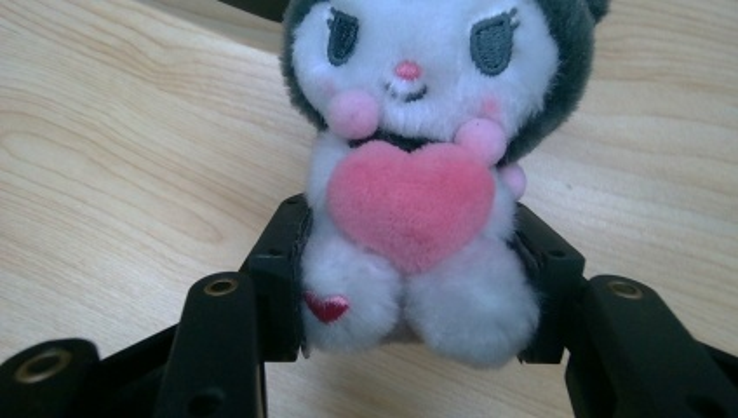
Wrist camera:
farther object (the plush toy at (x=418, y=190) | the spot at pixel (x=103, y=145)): The spot at pixel (x=103, y=145).
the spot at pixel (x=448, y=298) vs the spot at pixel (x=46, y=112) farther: The spot at pixel (x=46, y=112).
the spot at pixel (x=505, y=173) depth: 8.2 cm.
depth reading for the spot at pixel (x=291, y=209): 9.5 cm.
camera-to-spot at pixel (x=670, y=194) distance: 15.5 cm.
